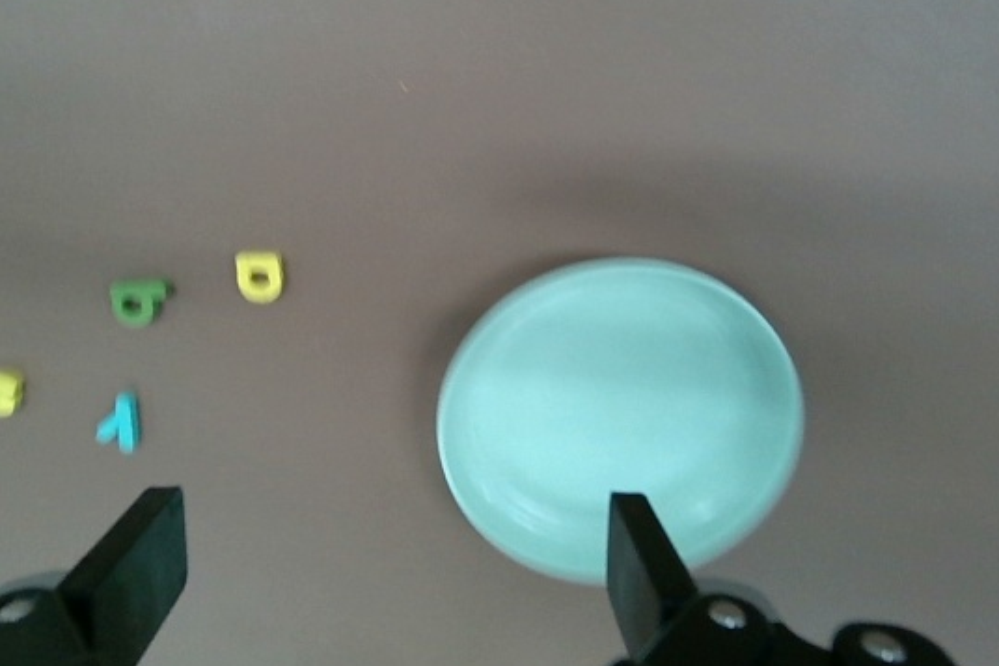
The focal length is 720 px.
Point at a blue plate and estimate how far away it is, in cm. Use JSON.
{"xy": [621, 374], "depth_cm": 40.6}
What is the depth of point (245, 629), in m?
0.477
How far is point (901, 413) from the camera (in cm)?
41.3
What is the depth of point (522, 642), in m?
0.472
